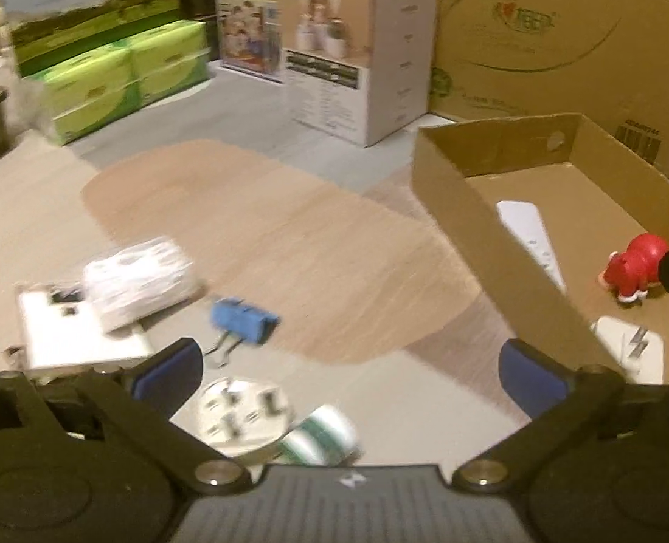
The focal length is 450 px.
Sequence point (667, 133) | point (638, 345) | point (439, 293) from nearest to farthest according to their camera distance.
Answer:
point (638, 345) < point (439, 293) < point (667, 133)

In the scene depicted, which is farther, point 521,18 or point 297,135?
point 297,135

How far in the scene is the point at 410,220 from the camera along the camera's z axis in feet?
1.295

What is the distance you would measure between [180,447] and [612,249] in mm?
408

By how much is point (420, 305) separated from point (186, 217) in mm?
222

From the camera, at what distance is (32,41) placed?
17.26 inches

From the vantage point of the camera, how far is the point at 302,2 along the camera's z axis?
0.420 metres

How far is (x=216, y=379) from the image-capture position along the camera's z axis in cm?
27.8

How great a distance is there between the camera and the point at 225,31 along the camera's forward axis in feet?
2.065

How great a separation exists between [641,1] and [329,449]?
47.3 centimetres

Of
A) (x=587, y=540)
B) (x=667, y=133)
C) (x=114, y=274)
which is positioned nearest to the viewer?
(x=587, y=540)

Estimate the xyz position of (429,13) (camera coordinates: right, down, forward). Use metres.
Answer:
(0.107, -0.295, 0.450)

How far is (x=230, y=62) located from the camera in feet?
2.169

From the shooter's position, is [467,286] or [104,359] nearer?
[104,359]

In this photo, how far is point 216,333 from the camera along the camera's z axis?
12.00 inches

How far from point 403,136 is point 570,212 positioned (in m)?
0.211

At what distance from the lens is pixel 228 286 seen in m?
0.337

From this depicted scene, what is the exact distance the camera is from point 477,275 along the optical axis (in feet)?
1.110

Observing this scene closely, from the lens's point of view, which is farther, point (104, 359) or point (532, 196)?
point (532, 196)

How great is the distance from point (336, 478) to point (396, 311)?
262 millimetres

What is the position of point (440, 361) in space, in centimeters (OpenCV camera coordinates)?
(6.9, 6.0, 29.0)

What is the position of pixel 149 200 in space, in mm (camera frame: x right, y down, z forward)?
(-181, -66, 413)

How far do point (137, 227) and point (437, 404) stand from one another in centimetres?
29.5
